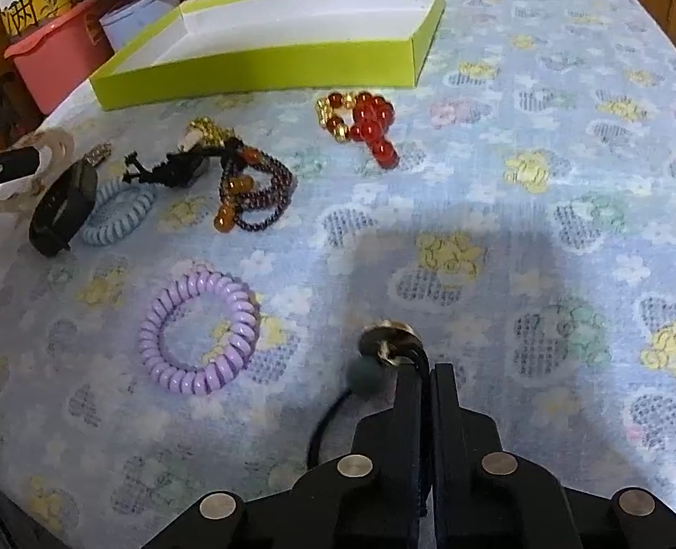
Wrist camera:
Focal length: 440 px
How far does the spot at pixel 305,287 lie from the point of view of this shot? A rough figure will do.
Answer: Close to 0.17 m.
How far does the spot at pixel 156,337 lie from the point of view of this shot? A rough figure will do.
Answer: Close to 0.17 m.
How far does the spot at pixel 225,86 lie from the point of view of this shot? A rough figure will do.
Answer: Close to 0.28 m.
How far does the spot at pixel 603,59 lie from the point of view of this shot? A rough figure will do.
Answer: Close to 0.24 m.
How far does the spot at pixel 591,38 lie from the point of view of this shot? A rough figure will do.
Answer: Close to 0.26 m.
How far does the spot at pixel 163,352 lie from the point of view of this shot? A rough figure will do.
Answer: Close to 0.17 m.
